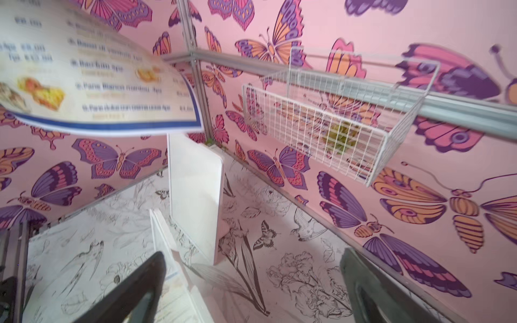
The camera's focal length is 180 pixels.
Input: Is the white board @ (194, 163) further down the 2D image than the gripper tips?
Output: No.
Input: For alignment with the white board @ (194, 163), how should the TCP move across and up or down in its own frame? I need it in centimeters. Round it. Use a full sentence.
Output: The sideways and vertical offset from the gripper's axis to the white board @ (194, 163) is 14 cm left and 12 cm down.
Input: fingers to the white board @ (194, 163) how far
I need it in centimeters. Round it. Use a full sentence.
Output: Measured at the fingertips, my distance to the white board @ (194, 163) is 37 cm.
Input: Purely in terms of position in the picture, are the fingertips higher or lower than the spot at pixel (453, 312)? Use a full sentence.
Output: The fingertips are higher in the picture.
